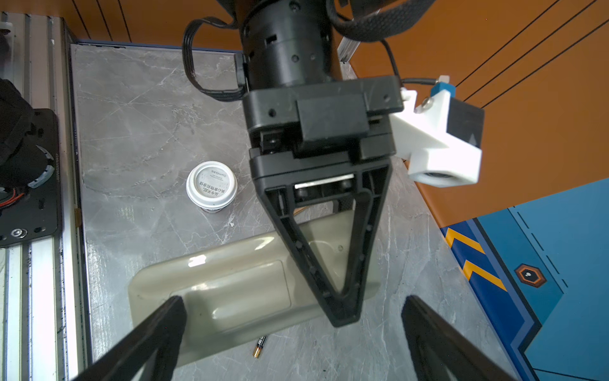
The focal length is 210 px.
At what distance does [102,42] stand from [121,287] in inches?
20.01

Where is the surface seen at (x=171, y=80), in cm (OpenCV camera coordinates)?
(-26.8, -20.7, 45.5)

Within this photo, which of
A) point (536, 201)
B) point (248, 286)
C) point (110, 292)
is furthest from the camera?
point (536, 201)

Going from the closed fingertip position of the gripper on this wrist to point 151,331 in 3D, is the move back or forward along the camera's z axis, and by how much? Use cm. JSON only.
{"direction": "back", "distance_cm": 2.4}

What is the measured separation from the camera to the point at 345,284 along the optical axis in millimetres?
112

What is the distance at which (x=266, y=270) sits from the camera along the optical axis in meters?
0.11

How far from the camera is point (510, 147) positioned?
44.4cm

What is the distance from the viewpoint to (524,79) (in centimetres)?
41.1

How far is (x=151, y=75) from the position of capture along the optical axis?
44.3cm

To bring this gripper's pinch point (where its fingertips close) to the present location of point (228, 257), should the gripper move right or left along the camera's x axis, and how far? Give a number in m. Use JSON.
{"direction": "left", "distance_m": 0.035}

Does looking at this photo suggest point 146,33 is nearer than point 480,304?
Yes

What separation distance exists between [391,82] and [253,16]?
0.261ft

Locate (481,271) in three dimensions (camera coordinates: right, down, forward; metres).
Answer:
(0.461, 0.203, 0.534)

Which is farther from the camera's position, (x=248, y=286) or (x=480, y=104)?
(x=480, y=104)

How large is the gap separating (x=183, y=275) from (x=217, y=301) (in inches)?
0.83

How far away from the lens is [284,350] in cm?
33.5

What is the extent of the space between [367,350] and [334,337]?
0.07 meters

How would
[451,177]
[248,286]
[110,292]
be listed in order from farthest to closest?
1. [110,292]
2. [451,177]
3. [248,286]

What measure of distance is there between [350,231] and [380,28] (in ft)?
0.32

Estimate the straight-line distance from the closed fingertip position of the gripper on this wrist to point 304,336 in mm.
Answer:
318

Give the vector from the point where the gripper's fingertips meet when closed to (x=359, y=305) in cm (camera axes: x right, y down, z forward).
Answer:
(3.3, 0.7, 1.4)

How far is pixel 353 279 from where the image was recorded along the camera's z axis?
0.356ft

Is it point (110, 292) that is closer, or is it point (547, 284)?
point (110, 292)

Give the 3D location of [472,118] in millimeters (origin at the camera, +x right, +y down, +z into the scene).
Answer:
(109, -38, 132)

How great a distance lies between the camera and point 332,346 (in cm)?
36.2

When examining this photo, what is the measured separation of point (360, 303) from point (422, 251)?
501mm

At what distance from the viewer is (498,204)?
47.9 cm
